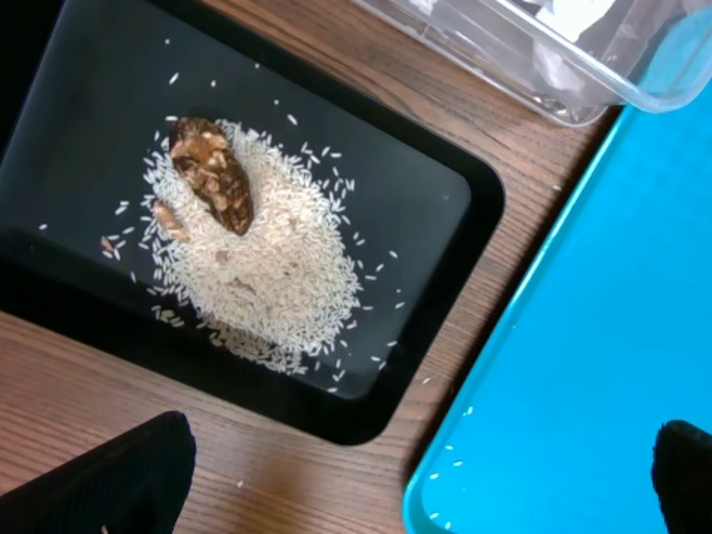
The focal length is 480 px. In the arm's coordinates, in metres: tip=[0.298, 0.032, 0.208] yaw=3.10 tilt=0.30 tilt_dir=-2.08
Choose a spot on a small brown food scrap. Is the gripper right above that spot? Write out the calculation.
Small brown food scrap: at (208, 168)
Going straight down, the gripper lands at: (378, 257)
Offset right in the picture: about -0.091 m
Offset up in the picture: about 0.054 m
Picture right, in the arm's axes = (cos(yaw), sin(yaw)) = (cos(3.10), sin(3.10)) = (-0.999, 0.042)
Picture up, in the arm's axes = (-sin(yaw), cos(yaw)) = (-0.042, -0.999)
Move = offset right * picture right + offset up * picture up = -0.091 * (-0.999, 0.042) + 0.054 * (-0.042, -0.999) = (0.089, -0.058) m
New position = tip + move = (0.298, 0.032) + (0.089, -0.058) = (0.387, -0.026) m
Distance to move = sqrt(0.089^2 + (-0.058)^2) = 0.106 m
Lined up (within 0.02 m)? 0.106 >= 0.02, so no
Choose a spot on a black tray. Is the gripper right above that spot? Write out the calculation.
Black tray: at (63, 67)
Going straight down, the gripper lands at: (378, 257)
Offset right in the picture: about -0.170 m
Offset up in the picture: about 0.107 m
Picture right, in the arm's axes = (cos(yaw), sin(yaw)) = (cos(3.10), sin(3.10)) = (-0.999, 0.042)
Picture up, in the arm's axes = (-sin(yaw), cos(yaw)) = (-0.042, -0.999)
Move = offset right * picture right + offset up * picture up = -0.170 * (-0.999, 0.042) + 0.107 * (-0.042, -0.999) = (0.165, -0.114) m
New position = tip + move = (0.298, 0.032) + (0.165, -0.114) = (0.463, -0.082) m
Distance to move = sqrt(0.165^2 + (-0.114)^2) = 0.201 m
Lined up (within 0.02 m)? 0.201 >= 0.02, so no
